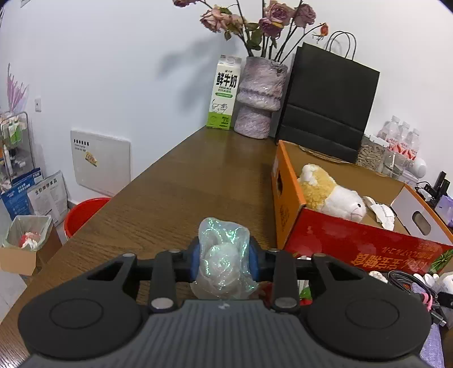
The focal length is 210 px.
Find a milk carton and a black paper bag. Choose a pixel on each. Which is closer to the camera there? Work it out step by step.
Milk carton: pixel (224, 93), depth ≈ 58.4 cm
Black paper bag: pixel (326, 107), depth ≈ 52.7 cm
Comparison: 52.7 < 58.4
Closer: black paper bag
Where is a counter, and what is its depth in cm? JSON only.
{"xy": [170, 198], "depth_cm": 28.1}
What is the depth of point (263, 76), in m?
0.513
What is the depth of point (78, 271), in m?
0.152
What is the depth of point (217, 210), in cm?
27.8
